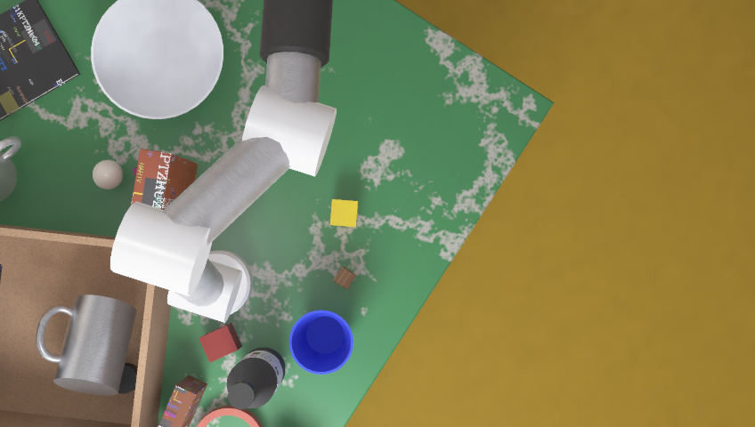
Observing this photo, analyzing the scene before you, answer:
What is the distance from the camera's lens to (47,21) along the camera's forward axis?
1.390 metres

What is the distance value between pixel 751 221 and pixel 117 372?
130.2 centimetres

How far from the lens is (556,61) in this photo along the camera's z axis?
2.027 metres

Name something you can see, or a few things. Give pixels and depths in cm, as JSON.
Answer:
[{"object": "ball", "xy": [107, 174], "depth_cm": 135.7}]

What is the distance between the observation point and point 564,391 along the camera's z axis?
2014 mm

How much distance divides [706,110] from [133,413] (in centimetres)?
129.8

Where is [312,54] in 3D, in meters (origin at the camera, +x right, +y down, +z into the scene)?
(-0.061, -0.150, 0.967)

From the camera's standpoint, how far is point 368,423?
2.012m

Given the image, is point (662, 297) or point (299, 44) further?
point (662, 297)

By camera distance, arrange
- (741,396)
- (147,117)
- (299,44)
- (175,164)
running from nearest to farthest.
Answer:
(299,44), (175,164), (147,117), (741,396)

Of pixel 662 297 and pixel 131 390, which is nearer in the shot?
pixel 131 390

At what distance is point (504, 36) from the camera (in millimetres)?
2028

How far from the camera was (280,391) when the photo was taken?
1.391m

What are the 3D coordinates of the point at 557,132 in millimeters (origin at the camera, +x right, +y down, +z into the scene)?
(357, -160, 2024)

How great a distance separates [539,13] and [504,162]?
0.726m

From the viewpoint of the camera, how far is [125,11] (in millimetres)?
1372

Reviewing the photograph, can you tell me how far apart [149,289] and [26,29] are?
412 mm

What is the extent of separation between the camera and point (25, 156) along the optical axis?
55.00 inches
